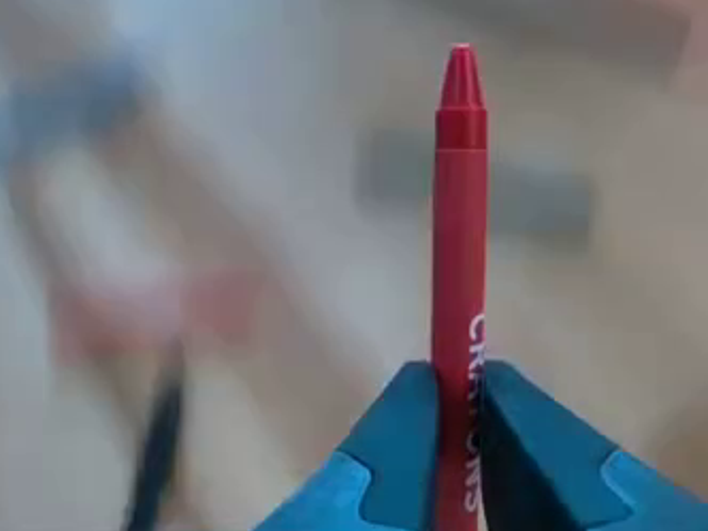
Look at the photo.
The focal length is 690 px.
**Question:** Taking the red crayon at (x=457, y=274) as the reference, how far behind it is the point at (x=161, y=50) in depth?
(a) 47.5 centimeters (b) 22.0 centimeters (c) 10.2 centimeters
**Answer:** (b)

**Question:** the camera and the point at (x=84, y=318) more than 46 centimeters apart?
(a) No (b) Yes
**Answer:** (a)

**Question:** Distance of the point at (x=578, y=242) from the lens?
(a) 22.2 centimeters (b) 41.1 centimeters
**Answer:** (a)

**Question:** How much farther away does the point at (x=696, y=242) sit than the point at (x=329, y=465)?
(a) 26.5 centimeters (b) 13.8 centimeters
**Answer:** (b)

